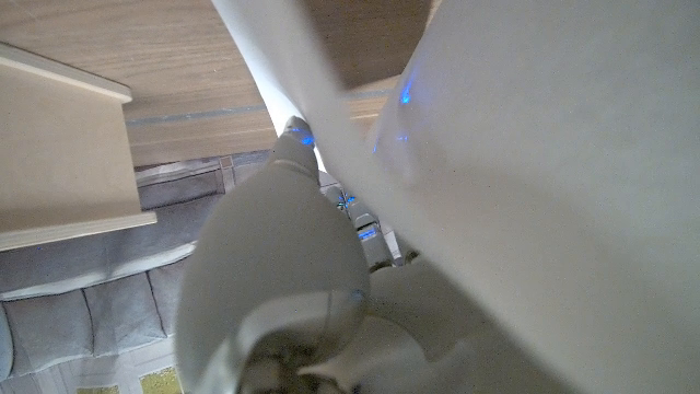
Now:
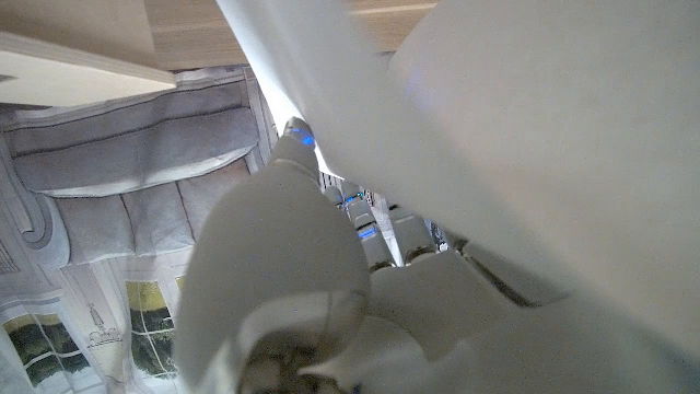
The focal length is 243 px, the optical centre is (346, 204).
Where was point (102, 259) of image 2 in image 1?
[51, 366]
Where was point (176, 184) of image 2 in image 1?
[146, 274]
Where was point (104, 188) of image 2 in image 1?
[64, 284]
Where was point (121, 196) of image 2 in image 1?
[83, 291]
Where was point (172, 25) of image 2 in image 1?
[152, 141]
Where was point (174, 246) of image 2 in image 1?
[140, 341]
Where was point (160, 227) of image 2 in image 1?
[125, 321]
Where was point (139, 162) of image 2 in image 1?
[107, 254]
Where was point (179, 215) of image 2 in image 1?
[148, 306]
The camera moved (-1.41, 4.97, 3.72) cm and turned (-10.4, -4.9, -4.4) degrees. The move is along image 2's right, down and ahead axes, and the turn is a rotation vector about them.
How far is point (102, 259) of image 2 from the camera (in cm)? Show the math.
Match in image 1: (51, 366)
Lens distortion: small, but non-square pixels can throw off triangulation
Estimated depth ≈ 64.8 cm
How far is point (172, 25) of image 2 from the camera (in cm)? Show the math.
Match in image 1: (152, 141)
Lens distortion: small, but non-square pixels can throw off triangulation
Estimated depth ≈ 34.2 cm
